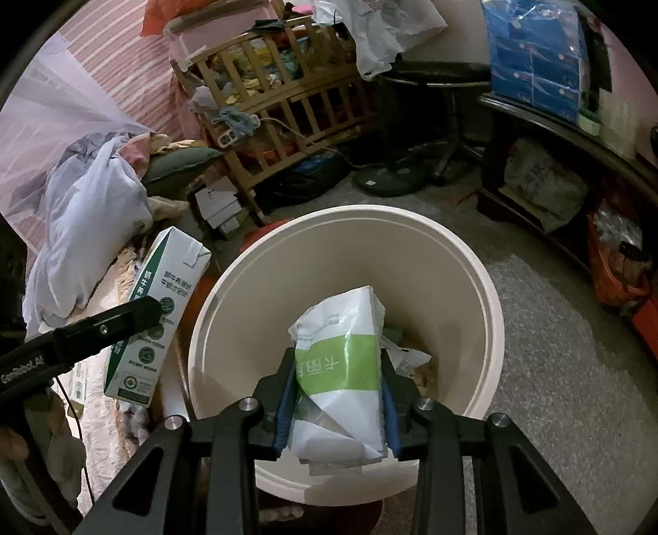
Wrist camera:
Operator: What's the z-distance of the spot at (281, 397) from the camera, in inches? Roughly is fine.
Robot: 3
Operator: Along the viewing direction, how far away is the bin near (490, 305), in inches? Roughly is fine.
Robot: 6
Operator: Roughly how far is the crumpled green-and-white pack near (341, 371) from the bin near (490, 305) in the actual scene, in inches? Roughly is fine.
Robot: 5
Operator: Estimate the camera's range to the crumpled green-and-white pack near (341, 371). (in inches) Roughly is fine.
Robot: 3
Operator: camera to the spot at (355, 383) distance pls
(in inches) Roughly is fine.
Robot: 3
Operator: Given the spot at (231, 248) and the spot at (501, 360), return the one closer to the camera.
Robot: spot at (501, 360)
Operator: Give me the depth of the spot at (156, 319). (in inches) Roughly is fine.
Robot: 5
